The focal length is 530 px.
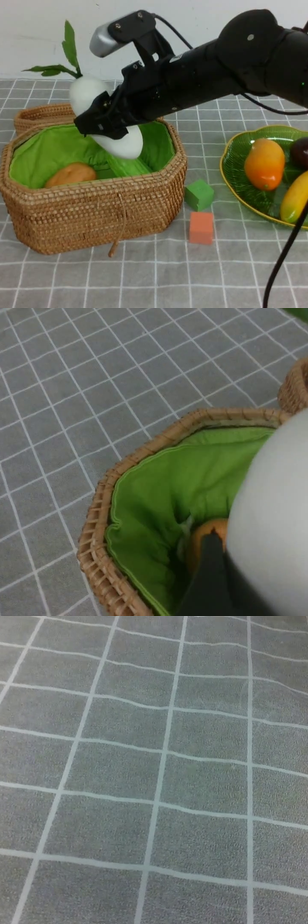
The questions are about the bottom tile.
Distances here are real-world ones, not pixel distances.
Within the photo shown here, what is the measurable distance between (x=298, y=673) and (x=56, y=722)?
16.4 cm

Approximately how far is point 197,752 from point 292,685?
9.7 centimetres

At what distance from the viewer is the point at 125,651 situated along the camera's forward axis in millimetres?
341

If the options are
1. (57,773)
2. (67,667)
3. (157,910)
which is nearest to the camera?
(157,910)

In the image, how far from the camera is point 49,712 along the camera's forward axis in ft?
0.945

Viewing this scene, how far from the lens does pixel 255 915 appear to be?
0.212 meters

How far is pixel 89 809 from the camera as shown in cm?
24.2

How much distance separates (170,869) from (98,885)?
3.1cm

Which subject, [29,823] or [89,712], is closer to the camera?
[29,823]

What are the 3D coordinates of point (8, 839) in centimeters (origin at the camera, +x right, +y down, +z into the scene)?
(-6.0, 2.9, 22.5)

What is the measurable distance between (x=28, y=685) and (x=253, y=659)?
5.77 inches

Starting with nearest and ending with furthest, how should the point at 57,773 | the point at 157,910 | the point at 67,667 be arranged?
the point at 157,910 → the point at 57,773 → the point at 67,667

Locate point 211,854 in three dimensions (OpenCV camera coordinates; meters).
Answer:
(0.025, 0.037, 0.232)

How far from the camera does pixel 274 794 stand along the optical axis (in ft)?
0.867

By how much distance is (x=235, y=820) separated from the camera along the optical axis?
0.815ft

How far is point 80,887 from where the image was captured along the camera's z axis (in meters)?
0.212

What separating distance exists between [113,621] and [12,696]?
10.4 centimetres

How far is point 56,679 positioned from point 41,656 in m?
0.024

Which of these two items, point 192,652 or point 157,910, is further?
point 192,652

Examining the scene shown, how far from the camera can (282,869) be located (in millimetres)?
230

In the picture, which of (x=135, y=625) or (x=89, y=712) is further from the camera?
(x=135, y=625)

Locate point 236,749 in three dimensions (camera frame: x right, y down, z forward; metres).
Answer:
(0.045, -0.011, 0.285)

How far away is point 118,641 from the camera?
0.348 m
